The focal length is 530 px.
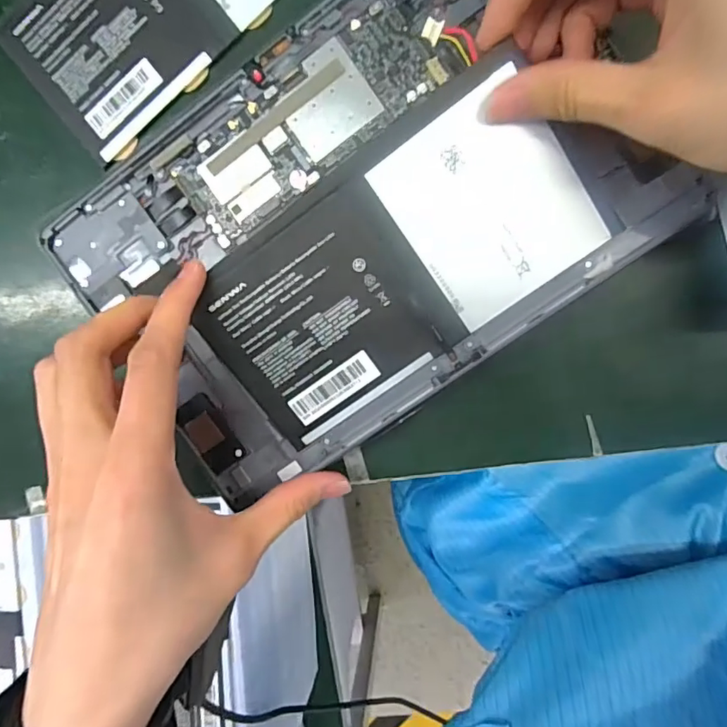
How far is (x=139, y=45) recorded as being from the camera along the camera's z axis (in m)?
0.257

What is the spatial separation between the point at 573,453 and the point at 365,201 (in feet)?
0.519

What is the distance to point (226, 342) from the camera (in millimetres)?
234

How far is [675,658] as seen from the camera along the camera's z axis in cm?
24.2

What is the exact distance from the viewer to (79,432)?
7.71 inches

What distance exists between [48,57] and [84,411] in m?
0.191

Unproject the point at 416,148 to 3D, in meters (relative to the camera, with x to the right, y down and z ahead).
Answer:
(0.021, -0.087, 0.210)

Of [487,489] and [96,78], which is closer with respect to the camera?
[96,78]

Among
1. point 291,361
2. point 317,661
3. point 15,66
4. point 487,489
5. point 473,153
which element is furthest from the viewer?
point 317,661

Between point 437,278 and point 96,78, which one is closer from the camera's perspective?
point 437,278

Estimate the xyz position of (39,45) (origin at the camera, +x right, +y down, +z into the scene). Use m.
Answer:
(-0.162, -0.159, 0.262)

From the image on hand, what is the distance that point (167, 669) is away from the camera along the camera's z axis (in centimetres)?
19.5

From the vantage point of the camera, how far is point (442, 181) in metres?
0.215

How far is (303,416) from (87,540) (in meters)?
0.097

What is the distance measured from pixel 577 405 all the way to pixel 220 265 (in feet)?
0.597

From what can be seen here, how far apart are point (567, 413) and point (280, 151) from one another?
185 millimetres

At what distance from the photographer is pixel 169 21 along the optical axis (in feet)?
0.832

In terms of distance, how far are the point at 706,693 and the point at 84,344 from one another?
304mm

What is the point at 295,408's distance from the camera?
0.801 ft

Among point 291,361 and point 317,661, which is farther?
point 317,661

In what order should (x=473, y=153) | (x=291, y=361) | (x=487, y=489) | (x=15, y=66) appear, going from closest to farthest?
(x=473, y=153) < (x=291, y=361) < (x=15, y=66) < (x=487, y=489)

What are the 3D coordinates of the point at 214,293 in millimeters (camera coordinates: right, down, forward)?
(-64, -30, 228)

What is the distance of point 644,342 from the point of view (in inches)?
9.94
